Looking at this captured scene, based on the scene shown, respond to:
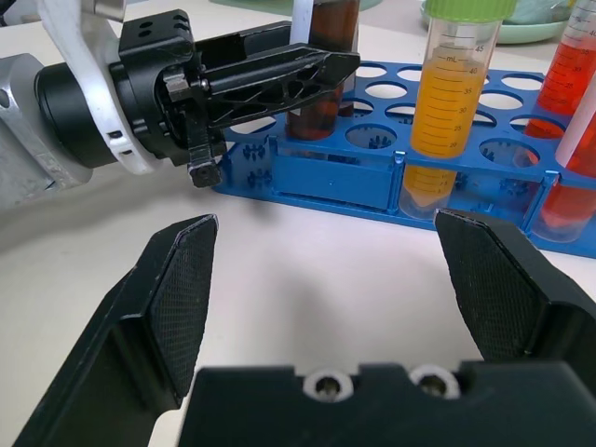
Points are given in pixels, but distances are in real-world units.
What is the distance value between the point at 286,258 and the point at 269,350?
54 millimetres

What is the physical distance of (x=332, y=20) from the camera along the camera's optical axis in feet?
0.54

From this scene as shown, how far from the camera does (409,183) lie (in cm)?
19.7

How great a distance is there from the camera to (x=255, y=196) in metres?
0.23

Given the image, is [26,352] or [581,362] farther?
[26,352]

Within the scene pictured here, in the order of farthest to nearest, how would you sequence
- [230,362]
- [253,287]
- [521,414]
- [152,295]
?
[253,287] → [230,362] → [152,295] → [521,414]

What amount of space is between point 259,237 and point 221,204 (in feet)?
0.13

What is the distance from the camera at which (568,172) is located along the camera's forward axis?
0.17m

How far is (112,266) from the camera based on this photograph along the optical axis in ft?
0.64

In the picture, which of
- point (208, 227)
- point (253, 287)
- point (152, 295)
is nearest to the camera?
point (152, 295)

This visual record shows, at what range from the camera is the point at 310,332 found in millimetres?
160

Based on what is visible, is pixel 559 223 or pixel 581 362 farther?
pixel 559 223

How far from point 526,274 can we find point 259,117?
128mm

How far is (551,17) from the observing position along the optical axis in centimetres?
39.4

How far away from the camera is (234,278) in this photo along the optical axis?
0.18 meters

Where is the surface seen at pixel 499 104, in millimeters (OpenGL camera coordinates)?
(137, 79, -245)

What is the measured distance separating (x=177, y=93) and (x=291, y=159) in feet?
0.24

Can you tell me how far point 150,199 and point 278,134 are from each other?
9.5 cm

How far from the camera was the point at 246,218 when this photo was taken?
0.22 m

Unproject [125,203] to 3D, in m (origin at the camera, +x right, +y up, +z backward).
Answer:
(-0.107, 0.012, -0.232)

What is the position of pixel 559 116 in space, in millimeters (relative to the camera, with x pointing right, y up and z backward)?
(151, 60, -208)

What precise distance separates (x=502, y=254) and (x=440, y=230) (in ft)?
0.10
